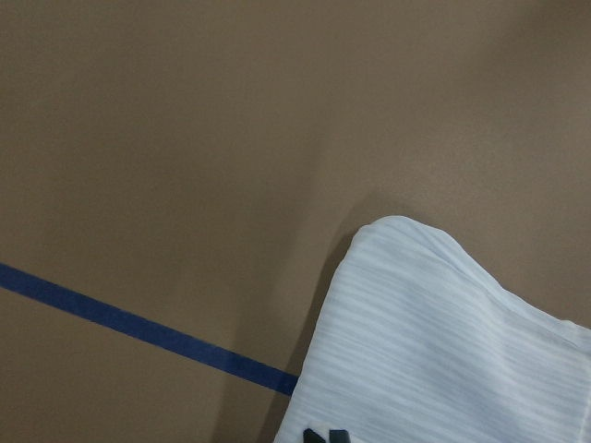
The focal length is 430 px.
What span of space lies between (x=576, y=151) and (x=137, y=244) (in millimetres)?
259

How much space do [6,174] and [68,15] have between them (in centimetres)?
8.6

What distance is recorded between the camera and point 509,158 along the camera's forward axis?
0.825 feet

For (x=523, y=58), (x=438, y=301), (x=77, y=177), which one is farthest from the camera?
(x=523, y=58)

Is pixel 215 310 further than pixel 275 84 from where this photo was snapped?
No

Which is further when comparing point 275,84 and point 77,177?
point 275,84

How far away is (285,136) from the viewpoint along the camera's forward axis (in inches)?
8.99

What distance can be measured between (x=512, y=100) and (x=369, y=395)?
0.624 ft

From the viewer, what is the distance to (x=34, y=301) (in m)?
0.195

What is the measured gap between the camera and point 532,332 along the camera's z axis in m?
0.238

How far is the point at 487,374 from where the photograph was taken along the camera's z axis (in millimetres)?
229

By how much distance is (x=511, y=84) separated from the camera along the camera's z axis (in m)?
0.258

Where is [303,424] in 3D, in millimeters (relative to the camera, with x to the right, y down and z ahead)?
(4, 97, 208)

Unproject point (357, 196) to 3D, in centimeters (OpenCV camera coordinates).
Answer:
(3.3, -1.5, 23.1)

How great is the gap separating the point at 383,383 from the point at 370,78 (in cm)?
16.4

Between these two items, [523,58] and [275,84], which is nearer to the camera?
[275,84]

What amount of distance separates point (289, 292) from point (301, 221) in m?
0.037

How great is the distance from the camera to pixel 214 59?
0.744 feet

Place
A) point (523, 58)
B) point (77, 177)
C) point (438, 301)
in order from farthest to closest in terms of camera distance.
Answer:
point (523, 58), point (438, 301), point (77, 177)

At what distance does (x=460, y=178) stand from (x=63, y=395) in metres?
0.229

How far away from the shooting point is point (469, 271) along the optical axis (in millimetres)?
232

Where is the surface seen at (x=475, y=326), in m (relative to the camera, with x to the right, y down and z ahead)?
(0.096, 0.055, 0.231)

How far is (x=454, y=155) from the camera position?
245 millimetres
